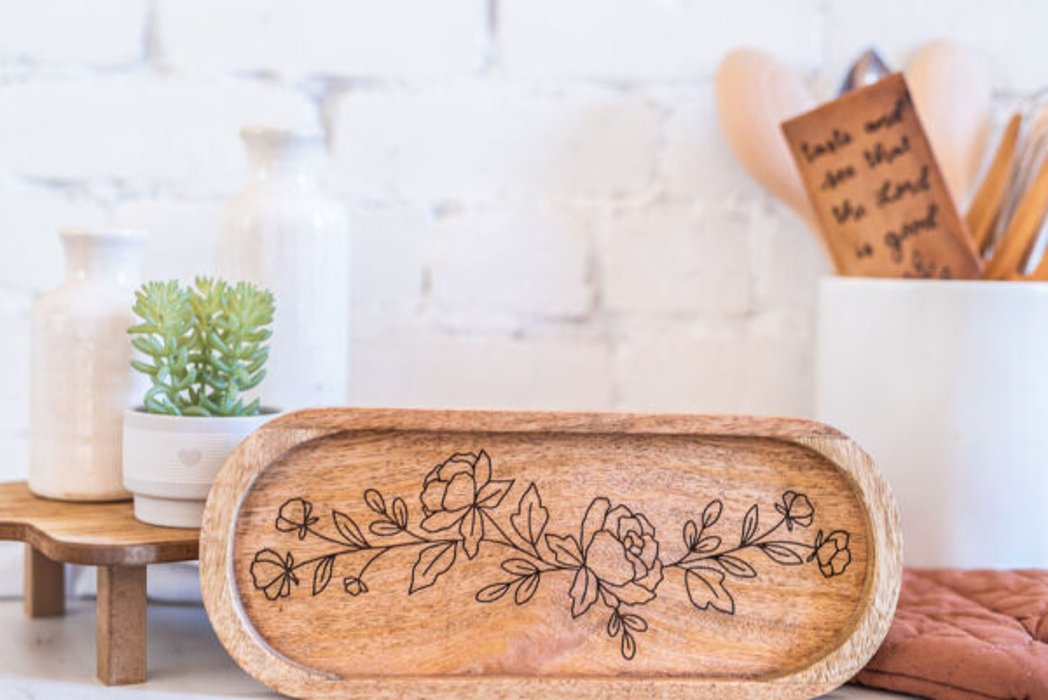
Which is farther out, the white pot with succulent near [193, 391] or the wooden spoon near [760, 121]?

My answer is the wooden spoon.

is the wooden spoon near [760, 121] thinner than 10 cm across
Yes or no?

yes

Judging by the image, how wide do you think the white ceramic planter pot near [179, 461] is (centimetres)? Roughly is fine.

Just about 8 cm.

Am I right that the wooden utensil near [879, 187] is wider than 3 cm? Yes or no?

yes

